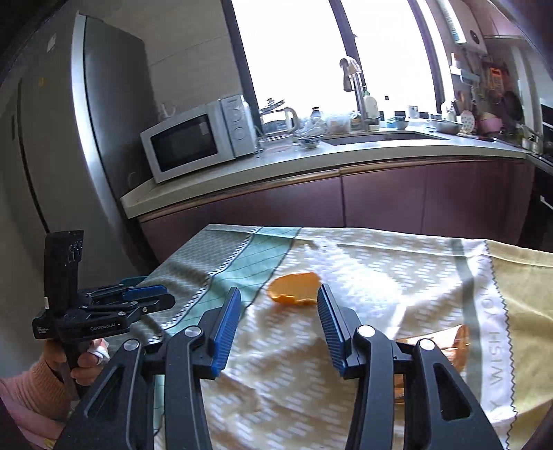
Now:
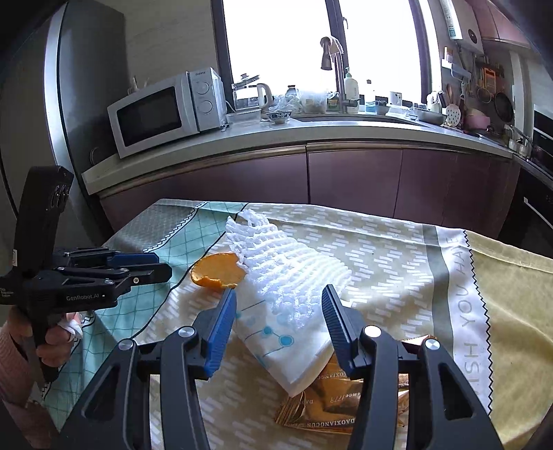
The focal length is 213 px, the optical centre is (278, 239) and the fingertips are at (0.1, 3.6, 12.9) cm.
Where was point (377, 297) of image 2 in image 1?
[420, 300]
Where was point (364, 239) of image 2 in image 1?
[405, 254]
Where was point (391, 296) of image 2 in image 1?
[431, 299]
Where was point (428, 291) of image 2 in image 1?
[458, 293]
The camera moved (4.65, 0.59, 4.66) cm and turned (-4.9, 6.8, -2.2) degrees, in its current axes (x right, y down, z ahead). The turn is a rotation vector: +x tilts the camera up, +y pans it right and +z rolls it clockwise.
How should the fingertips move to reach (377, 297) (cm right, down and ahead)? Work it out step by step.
Match in image 1: (420, 300)
Lens distortion: too large to triangulate
Depth by eye ≈ 17.7 cm
Right of the camera ≈ 9.3 cm
Down from the camera ≈ 5.4 cm
Offset = (right, down, depth) - fingertips = (9.3, 5.4, 17.7) - (0.1, 3.6, 12.9) = (9.2, 1.8, 4.8) cm
Would the fingertips close on that exact spot? no
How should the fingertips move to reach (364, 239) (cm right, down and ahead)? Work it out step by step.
Match in image 1: (405, 254)
Lens distortion: too large to triangulate
Depth by eye ≈ 25.2 cm
Right of the camera ≈ 10.9 cm
Down from the camera ≈ 0.0 cm
Offset = (right, down, depth) - fingertips = (10.9, 0.0, 25.2) - (0.1, 3.6, 12.9) = (10.8, -3.6, 12.3) cm
Would the fingertips close on that exact spot? no
